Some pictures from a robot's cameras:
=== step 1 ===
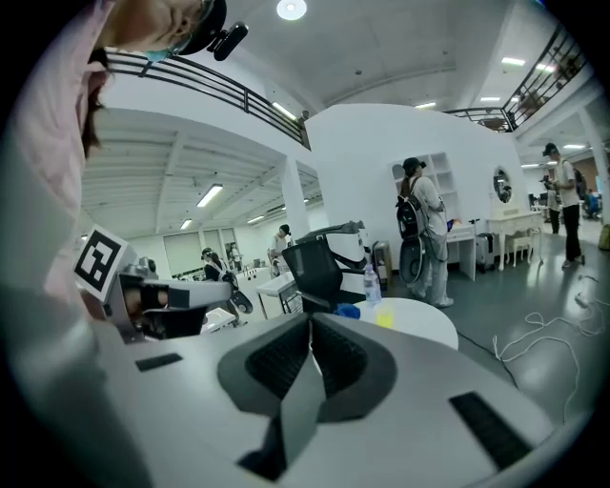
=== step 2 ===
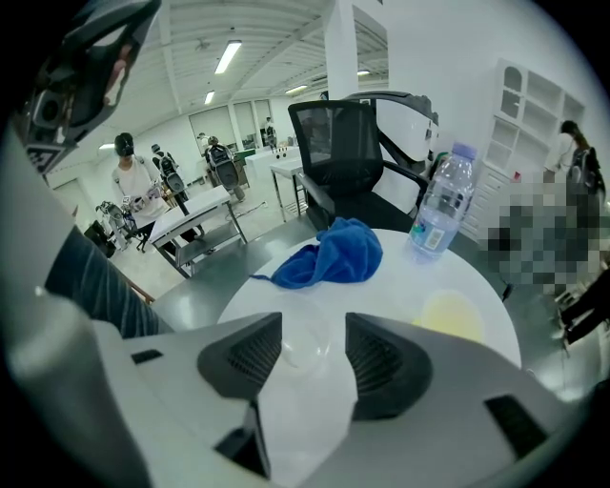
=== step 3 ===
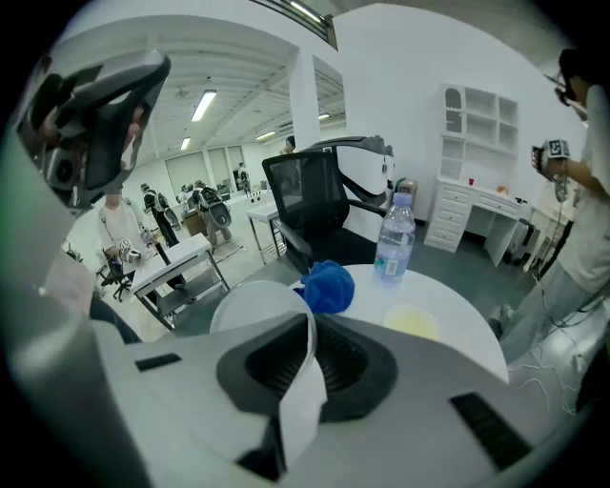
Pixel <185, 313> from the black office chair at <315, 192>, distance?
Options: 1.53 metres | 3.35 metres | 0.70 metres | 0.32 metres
1.53 metres
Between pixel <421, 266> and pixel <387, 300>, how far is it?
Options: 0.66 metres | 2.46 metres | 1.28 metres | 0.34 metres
1.28 metres
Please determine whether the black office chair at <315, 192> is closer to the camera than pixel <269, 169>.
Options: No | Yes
No
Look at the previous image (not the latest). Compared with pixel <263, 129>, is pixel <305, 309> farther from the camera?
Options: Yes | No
No
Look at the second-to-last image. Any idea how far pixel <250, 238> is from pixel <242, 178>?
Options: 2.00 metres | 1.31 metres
2.00 metres
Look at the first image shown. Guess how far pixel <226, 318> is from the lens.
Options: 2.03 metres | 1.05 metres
1.05 metres
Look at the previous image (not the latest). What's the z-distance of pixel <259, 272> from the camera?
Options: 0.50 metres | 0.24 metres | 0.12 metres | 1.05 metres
0.24 metres
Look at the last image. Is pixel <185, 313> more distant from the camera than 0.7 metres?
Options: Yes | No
Yes
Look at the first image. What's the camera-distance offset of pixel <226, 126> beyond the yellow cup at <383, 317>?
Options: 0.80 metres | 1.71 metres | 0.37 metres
0.80 metres
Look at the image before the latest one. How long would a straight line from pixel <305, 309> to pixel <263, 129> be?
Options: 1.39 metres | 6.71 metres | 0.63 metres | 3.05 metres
6.71 metres
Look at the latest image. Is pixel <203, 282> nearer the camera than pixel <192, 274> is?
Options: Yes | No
Yes
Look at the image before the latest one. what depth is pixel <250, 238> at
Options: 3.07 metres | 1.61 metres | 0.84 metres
1.61 metres
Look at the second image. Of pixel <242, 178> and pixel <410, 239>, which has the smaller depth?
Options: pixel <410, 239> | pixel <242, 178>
pixel <410, 239>
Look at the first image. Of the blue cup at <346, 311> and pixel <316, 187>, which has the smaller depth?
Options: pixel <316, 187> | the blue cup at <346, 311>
the blue cup at <346, 311>
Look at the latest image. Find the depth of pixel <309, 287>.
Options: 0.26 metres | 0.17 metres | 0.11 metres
0.26 metres
